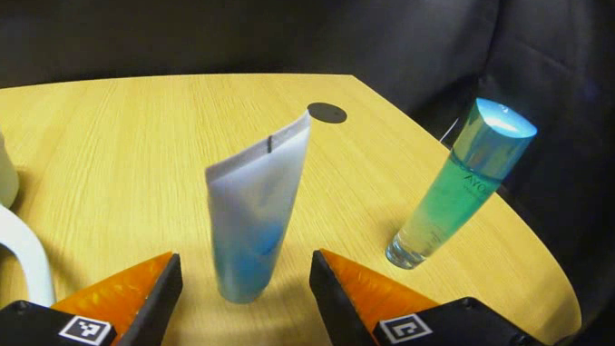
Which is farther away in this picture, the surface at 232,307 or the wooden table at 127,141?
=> The more distant is the wooden table at 127,141.
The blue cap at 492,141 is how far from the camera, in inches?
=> Approximately 4.8 inches.
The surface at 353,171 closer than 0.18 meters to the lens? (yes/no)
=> No
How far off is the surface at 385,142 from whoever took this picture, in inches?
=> It's about 14.1 inches away.
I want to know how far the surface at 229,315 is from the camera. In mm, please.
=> 153 millimeters, roughly.
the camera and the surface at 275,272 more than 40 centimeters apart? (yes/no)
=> No
